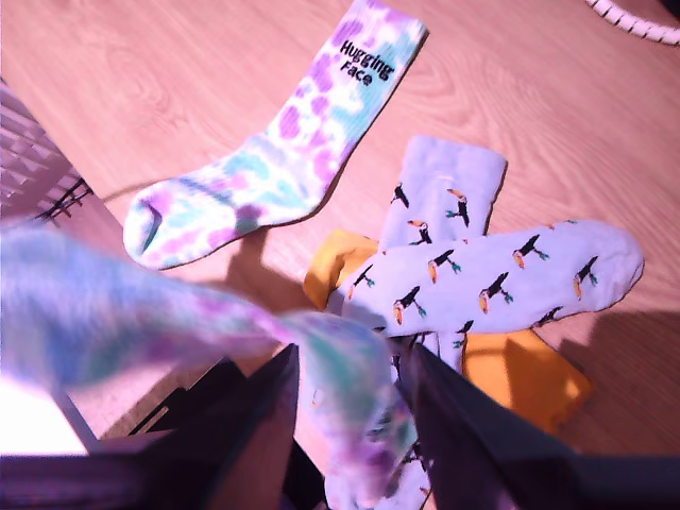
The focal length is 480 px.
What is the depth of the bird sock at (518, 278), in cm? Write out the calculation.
Actual span ≈ 20.8 cm
Edge pixels: (342, 306), (641, 260)
Span in the image = √((641 - 342)² + (306 - 260)²) = 303 px
Distance = focal length × actual span / span in the image = 480 × 20.8 / 303 = 33.0 cm
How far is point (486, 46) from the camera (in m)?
0.402
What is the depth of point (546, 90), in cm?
38.6
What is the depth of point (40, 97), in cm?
48.1
